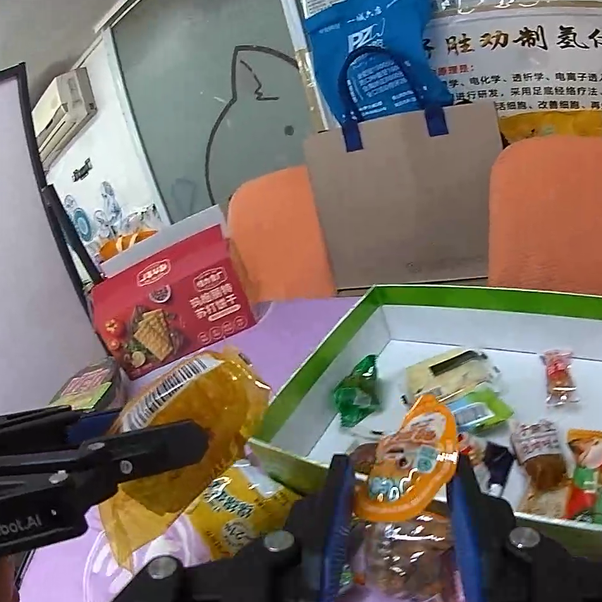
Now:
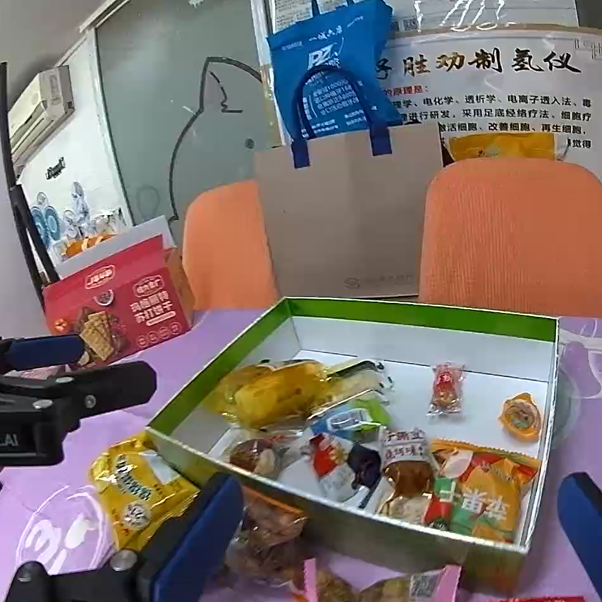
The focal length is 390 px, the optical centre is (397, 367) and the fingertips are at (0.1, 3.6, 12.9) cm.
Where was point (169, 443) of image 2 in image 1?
[270, 452]
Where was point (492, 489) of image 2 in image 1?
out of view
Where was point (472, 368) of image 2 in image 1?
[577, 355]
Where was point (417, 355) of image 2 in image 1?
[517, 342]
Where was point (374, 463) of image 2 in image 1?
[503, 459]
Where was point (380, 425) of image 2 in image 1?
[506, 418]
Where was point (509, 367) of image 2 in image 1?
out of view
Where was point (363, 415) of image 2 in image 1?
[484, 409]
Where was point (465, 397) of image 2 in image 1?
[578, 385]
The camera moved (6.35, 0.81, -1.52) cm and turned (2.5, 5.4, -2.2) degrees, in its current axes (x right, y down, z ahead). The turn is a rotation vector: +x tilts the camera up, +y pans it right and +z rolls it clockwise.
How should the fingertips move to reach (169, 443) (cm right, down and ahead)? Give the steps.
In image 1: (270, 452)
Lens distortion: too large to triangulate
Depth by eye: about 24.0 cm
Right of the camera: about -16.3 cm
Down from the camera: about 5.4 cm
From the fingertips = (right, down, depth) - fingertips = (-16.3, 5.4, 24.0) - (0.1, 3.6, 12.9) = (-16.4, 1.8, 11.1) cm
Between the fingers? no
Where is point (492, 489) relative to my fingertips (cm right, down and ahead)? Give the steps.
In image 1: out of view, so can't triangulate
Depth by eye: about 22.4 cm
Right of the camera: about 5.8 cm
Down from the camera: about 7.4 cm
From the fingertips = (right, down, depth) - fingertips = (5.8, 7.4, 22.4) - (0.1, 3.6, 12.9) = (5.7, 3.8, 9.5) cm
Between the fingers? no
